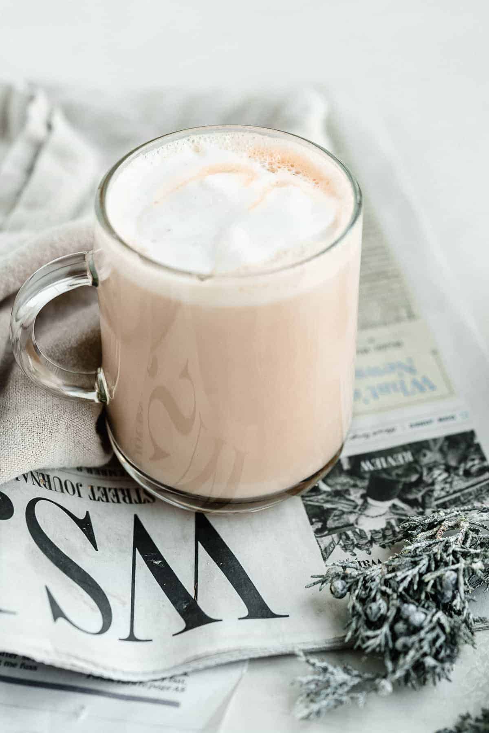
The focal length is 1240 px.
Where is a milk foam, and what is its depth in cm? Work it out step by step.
Location: (228, 202)
Opposite edges: (107, 205), (351, 200)
Size in pixels = sqrt((351 - 107)**2 + (205 - 200)**2) = 244 px
Actual size ~ 7.5 cm
Distance from the camera = focal length * actual size / size in pixels = 1240 * 7.5 / 244 = 38.1 cm
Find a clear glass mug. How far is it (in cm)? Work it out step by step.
Location: (213, 357)
Opposite edges: (25, 284), (351, 413)
Size in pixels = sqrt((351 - 25)**2 + (413 - 284)**2) = 351 px
Actual size ~ 10.9 cm
Distance from the camera = focal length * actual size / size in pixels = 1240 * 10.9 / 351 = 38.5 cm
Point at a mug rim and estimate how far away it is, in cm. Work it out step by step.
Location: (232, 274)
Opposite edges: (95, 197), (361, 206)
Size in pixels = sqrt((361 - 95)**2 + (206 - 197)**2) = 266 px
Actual size ~ 8.1 cm
Distance from the camera = focal length * actual size / size in pixels = 1240 * 8.1 / 266 = 37.8 cm
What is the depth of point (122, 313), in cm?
38.0
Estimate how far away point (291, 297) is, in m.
0.36
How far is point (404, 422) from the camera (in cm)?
46.8
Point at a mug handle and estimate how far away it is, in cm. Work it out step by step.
Location: (26, 321)
Opposite edges: (48, 262), (57, 396)
Size in pixels = sqrt((57 - 48)**2 + (396 - 262)**2) = 134 px
Actual size ~ 4.3 cm
Distance from the camera = focal length * actual size / size in pixels = 1240 * 4.3 / 134 = 39.8 cm
